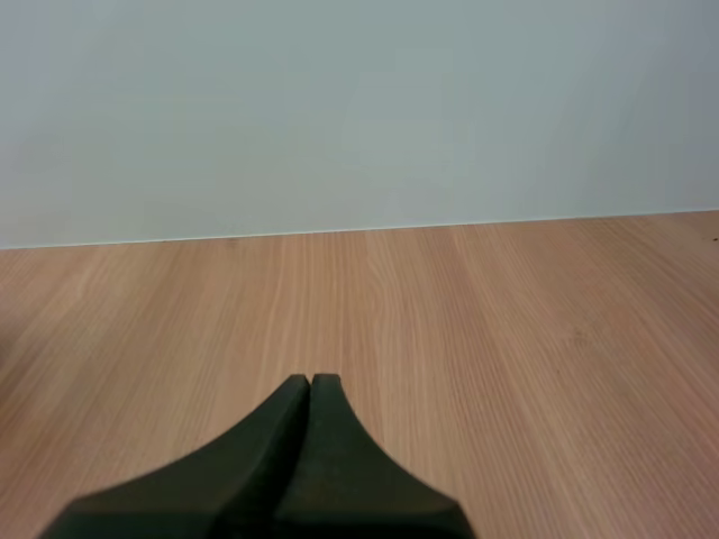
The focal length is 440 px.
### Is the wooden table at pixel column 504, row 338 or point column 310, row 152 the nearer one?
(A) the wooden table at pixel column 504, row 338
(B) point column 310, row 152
(A) the wooden table at pixel column 504, row 338

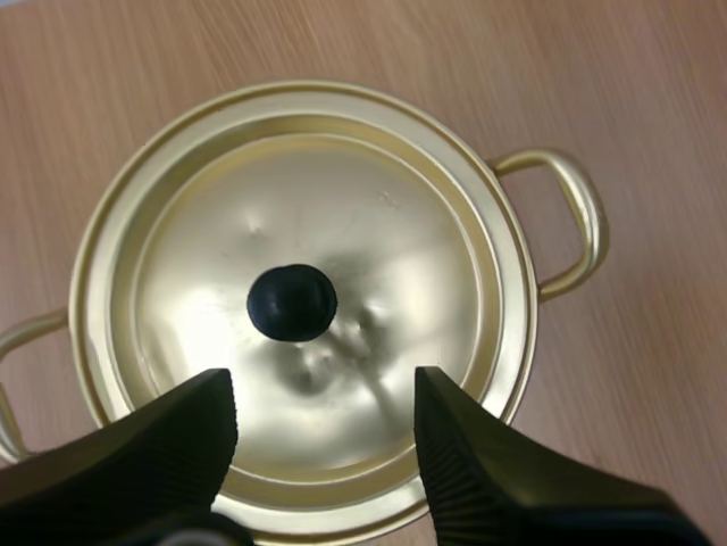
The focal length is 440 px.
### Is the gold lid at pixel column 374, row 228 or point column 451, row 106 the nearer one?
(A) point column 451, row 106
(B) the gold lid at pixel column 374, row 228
(B) the gold lid at pixel column 374, row 228

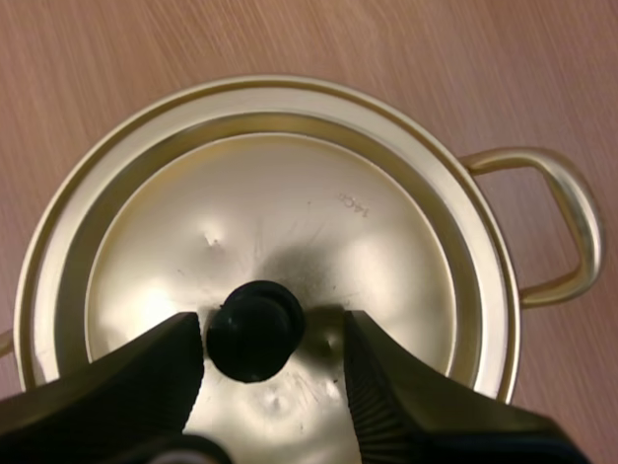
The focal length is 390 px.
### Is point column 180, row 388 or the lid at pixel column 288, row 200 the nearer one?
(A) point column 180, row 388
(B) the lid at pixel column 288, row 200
(A) point column 180, row 388

